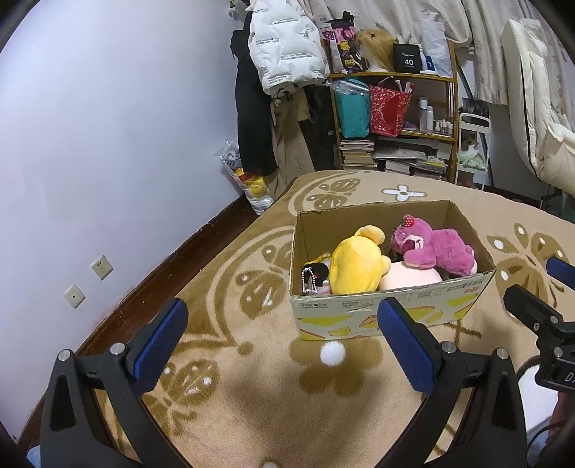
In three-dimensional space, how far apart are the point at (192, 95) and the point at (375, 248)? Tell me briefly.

Roughly 46.7 in.

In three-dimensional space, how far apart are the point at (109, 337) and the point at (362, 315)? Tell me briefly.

Roughly 46.4 in.

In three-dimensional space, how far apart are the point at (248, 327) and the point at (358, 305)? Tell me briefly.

Roughly 7.0 in.

